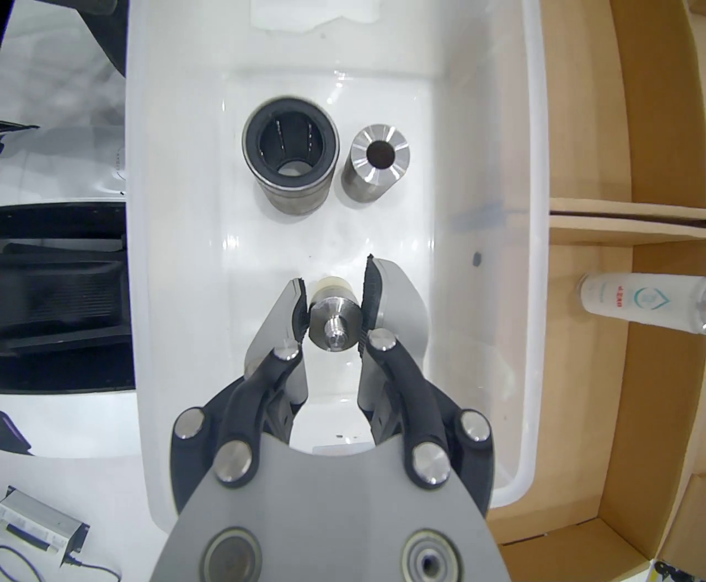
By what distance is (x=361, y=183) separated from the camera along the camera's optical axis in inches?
6.76

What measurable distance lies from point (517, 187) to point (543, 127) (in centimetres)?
3.1

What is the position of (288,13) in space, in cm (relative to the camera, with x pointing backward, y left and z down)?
(-15.2, 3.4, -16.4)

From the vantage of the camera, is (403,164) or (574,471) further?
(574,471)

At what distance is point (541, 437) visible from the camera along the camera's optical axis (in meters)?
0.244

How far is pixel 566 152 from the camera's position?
0.228 meters

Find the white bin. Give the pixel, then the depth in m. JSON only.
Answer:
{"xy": [532, 219], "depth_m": 0.128}

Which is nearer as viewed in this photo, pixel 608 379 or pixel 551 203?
pixel 551 203

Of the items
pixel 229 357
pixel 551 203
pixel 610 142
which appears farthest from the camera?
pixel 610 142

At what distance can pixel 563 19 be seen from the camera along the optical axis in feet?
0.719

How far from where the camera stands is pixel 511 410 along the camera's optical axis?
14.3cm

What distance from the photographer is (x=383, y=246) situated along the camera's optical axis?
0.719 ft

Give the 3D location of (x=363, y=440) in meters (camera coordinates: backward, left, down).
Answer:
(-0.228, -0.017, 0.142)

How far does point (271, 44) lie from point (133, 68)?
0.111m

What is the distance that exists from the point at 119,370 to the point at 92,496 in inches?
11.35

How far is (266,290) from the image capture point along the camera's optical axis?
21.0 cm

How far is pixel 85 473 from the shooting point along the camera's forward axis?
1.535 feet

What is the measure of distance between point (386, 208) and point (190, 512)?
0.209 m
